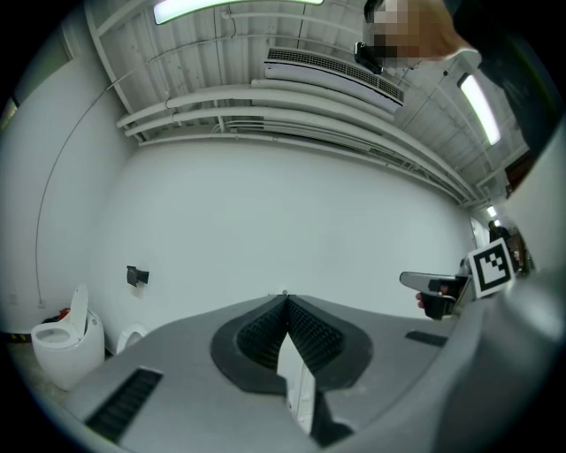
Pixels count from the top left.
The picture puts the spot at (x=335, y=119) at a depth of 0.958m.
The distance from the camera to the spot at (x=207, y=187) comes out to 1.032m.
As for the spot at (x=340, y=135) and the spot at (x=315, y=266), the farther away is the spot at (x=340, y=135).
